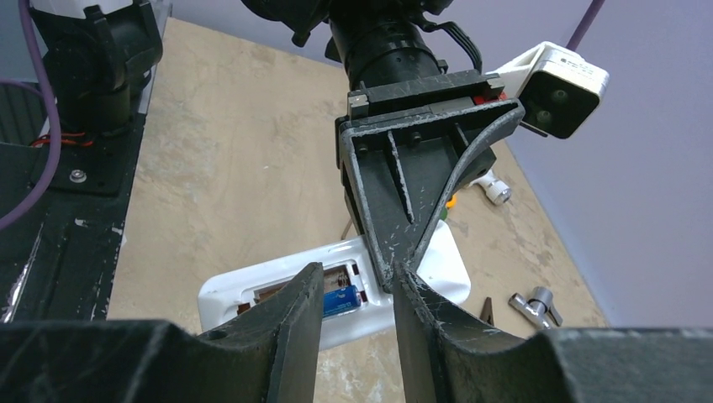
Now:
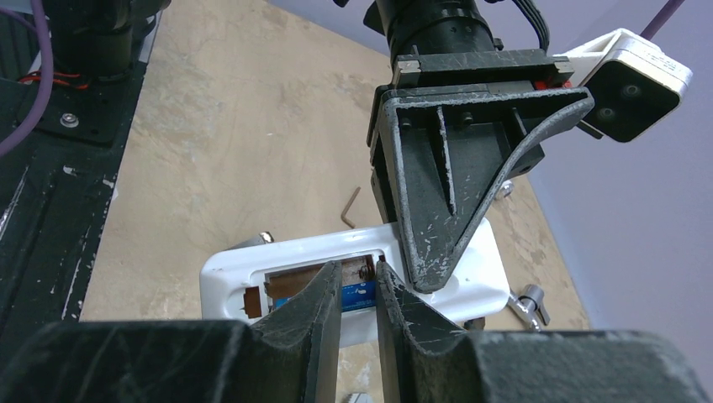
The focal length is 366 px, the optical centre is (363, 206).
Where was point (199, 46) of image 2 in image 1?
[193, 92]
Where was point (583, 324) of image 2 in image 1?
[599, 322]
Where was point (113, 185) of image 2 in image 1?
[122, 231]
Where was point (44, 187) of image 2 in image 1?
[58, 241]
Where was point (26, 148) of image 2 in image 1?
[40, 206]
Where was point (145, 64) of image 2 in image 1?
[144, 115]
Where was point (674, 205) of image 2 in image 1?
[674, 193]
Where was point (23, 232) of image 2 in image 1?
[42, 285]
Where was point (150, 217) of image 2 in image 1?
[157, 258]
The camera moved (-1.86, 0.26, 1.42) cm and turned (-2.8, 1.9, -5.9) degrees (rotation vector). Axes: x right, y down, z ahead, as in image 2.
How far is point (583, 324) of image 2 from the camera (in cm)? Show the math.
Match in image 1: (599, 322)
Lens distortion: small
Corrected for the turn = (599, 322) rotated by (2.8, -1.9, 5.9) degrees = (567, 323)
Parallax in x = 567 − 583 = -16 px
Pixels from centre = 567 − 363 = 204 px
Depth = (focal length × move right − pixels from centre × move ahead) ÷ parallax = (366 × (-1.86) − 204 × 1.42) ÷ (-16) = (-680.76 − 289.68) ÷ (-16) = -970.44 ÷ (-16) = 60.7 cm
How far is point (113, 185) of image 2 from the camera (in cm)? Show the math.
Match in image 1: (122, 231)
Lens distortion: small
Corrected for the turn = (122, 231) rotated by (2.8, -1.9, 5.9) degrees = (104, 187)
Parallax in x = 104 − 113 = -9 px, too small to triangulate
Depth by eye ≈ 32.7 cm
